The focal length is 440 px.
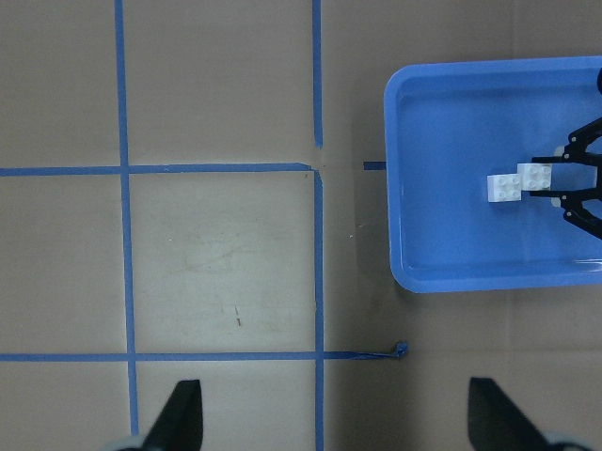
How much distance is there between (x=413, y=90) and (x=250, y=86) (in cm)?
19.7

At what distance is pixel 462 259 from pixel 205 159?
0.34 metres

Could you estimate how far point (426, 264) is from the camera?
0.55 meters

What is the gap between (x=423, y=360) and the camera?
21.83 inches

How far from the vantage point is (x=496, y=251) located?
544mm

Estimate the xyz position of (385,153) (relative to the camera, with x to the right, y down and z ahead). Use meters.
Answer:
(0.101, -0.091, 0.537)

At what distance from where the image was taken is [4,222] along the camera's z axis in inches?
21.57

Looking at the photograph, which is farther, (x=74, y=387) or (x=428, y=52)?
(x=74, y=387)

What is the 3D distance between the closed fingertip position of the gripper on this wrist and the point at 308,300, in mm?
392

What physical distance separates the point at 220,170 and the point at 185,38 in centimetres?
16.4

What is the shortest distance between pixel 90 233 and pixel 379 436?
1.476ft

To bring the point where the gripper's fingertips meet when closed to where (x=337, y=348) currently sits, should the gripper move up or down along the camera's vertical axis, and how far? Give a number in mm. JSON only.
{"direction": "down", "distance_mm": 96}

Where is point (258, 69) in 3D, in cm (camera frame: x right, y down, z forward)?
(-5.5, -19.2, 53.2)

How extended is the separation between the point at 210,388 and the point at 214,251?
17.8 cm

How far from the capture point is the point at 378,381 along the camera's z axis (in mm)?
557

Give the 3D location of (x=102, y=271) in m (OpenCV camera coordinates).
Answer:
(-0.254, 0.055, 0.551)

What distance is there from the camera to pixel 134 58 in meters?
0.53

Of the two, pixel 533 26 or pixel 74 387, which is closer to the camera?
pixel 533 26

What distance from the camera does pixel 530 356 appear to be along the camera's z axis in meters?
0.55

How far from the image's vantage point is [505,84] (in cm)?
52.4

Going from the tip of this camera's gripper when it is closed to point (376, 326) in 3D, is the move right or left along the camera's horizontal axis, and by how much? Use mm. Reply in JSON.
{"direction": "right", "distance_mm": 80}

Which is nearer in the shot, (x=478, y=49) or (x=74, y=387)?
(x=478, y=49)

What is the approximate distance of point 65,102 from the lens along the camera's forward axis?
0.54 m

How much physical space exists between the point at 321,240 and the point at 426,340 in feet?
0.61

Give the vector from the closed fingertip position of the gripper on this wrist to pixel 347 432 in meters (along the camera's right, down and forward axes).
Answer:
(0.044, 0.208, 0.402)
